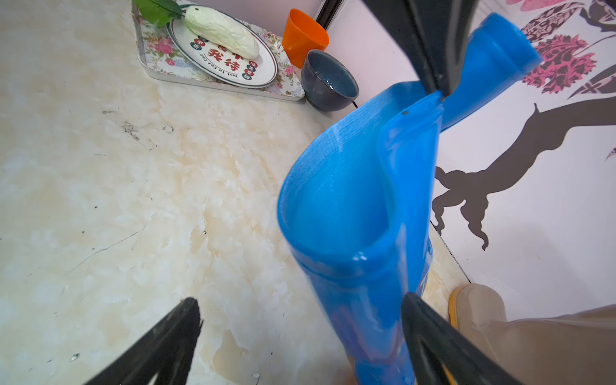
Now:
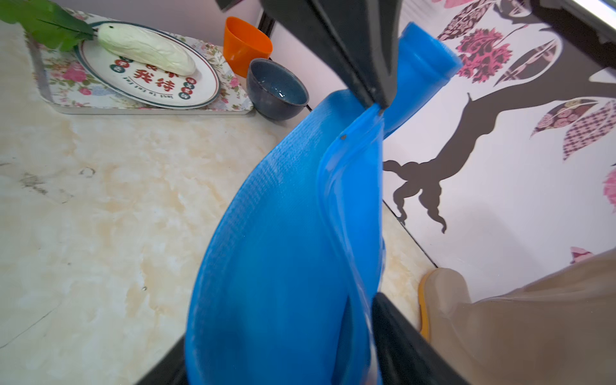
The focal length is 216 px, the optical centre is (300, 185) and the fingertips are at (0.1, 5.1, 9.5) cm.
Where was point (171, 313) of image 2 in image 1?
[224, 258]
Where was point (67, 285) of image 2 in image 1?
[149, 215]
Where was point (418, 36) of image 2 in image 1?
[500, 25]
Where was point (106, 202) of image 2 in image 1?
[180, 156]
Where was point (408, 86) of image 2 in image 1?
[477, 77]
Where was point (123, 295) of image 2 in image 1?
[188, 233]
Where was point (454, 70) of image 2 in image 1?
[533, 64]
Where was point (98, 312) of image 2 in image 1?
[169, 242]
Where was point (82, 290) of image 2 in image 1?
[159, 221]
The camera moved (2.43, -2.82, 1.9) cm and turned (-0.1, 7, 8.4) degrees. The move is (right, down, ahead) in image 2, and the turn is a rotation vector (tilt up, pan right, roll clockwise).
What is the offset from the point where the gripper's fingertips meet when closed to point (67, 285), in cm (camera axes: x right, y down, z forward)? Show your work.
In image 1: (149, 215)
Lens distortion: small
Corrected for the turn = (149, 215) rotated by (0.1, -7, -8.4) degrees = (113, 244)
Disparity in x = 113 − 67 = 46 px
Pixels from centre = 113 − 300 = -187 px
Depth = (focal length × move right − pixels from centre × move ahead) ÷ disparity = (216 × 2.43 − (-187) × 1.9) ÷ 46 = (524.88 − (-355.3)) ÷ 46 = 880.18 ÷ 46 = 19.1 cm
Right of the camera ≈ -20.6 cm
Down from the camera ≈ 8.3 cm
From the fingertips = (right, down, depth) − fingertips = (-20.6, 8.3, 19.1) − (0.1, 5.1, 9.5) = (-20.7, 3.2, 9.6) cm
Would closing now pinch that exact spot? no
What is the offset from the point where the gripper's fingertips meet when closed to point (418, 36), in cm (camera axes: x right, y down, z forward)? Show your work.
In image 1: (500, 25)
Lens distortion: small, but non-square pixels can throw off triangulation
Depth ≈ 15.7 cm
Right of the camera ≈ 8.7 cm
Down from the camera ≈ -10.1 cm
From the fingertips = (right, down, depth) − fingertips = (8.7, -10.1, 15.7) − (0.1, 5.1, 9.5) = (8.6, -15.2, 6.2) cm
Would closing now pinch that exact spot? no
